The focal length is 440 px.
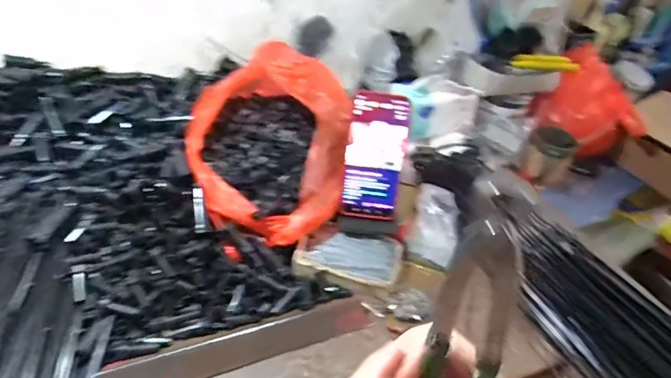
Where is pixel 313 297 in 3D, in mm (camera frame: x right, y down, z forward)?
(-27, 133, 540)

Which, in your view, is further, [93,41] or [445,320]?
[93,41]

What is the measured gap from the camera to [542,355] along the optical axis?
1.796 feet

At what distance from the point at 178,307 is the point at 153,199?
0.13 metres

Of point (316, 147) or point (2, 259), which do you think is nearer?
point (2, 259)

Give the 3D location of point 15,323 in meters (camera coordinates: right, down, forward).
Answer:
(-0.309, 0.130, 0.425)

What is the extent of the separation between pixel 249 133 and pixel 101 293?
279mm

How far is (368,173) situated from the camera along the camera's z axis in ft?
1.94

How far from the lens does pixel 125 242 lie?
50.0 centimetres

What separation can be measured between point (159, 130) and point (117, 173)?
0.471ft

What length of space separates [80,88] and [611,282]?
0.83 metres

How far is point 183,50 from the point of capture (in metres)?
0.79

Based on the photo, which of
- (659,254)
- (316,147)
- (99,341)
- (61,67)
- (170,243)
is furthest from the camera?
(659,254)

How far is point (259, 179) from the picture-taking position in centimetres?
58.1

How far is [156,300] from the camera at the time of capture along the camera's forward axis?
0.49 m

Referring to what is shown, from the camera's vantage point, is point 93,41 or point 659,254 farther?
point 659,254

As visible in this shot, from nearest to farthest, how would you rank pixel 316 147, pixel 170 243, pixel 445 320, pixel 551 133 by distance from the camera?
pixel 445 320 → pixel 170 243 → pixel 316 147 → pixel 551 133

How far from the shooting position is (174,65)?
2.591ft

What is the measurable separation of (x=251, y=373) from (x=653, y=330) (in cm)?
48.4

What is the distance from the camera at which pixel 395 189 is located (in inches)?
23.48

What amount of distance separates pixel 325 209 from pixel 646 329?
1.389 ft

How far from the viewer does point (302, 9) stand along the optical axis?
0.80 metres

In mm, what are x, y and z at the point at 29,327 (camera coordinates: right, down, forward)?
(-298, 134, 428)
